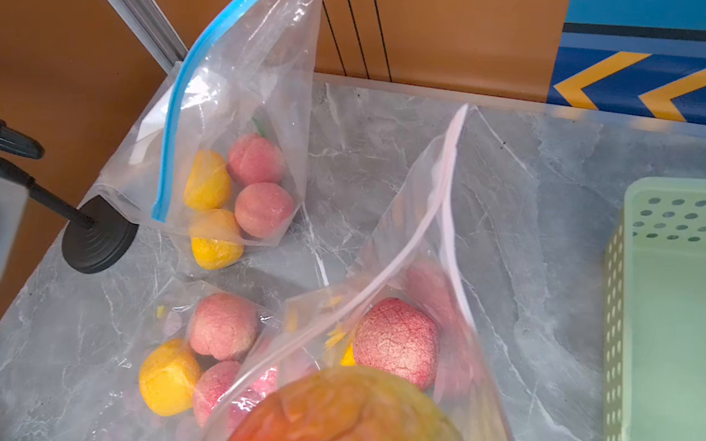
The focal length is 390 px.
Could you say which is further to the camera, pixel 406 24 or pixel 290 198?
pixel 406 24

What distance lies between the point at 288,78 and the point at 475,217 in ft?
0.739

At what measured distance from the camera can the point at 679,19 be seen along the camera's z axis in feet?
1.174

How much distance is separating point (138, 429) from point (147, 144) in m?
0.283

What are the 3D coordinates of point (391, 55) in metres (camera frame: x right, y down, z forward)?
(0.049, -0.198, 0.528)

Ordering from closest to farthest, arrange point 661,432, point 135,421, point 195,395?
point 661,432 < point 195,395 < point 135,421

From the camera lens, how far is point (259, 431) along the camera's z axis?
0.071 m

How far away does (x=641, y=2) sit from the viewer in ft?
1.180

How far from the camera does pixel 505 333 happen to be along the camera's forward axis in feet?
1.147

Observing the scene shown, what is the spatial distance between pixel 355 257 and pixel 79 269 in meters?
0.382

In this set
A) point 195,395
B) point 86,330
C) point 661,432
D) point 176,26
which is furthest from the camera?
point 176,26

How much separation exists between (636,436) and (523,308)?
12.1cm

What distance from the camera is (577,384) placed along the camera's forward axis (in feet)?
1.038

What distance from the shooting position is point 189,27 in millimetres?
666

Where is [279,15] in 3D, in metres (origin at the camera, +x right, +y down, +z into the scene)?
(-0.062, -0.157, 0.337)

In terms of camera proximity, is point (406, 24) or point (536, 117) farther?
point (406, 24)

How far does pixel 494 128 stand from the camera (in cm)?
45.8

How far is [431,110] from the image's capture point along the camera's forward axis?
19.47 inches

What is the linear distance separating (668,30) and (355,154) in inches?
12.58

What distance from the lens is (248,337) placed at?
14.79 inches

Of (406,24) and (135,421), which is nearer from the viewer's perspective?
(135,421)

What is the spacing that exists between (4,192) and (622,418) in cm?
31.1

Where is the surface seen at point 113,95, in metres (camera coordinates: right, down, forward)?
(-0.389, -0.187, 0.647)
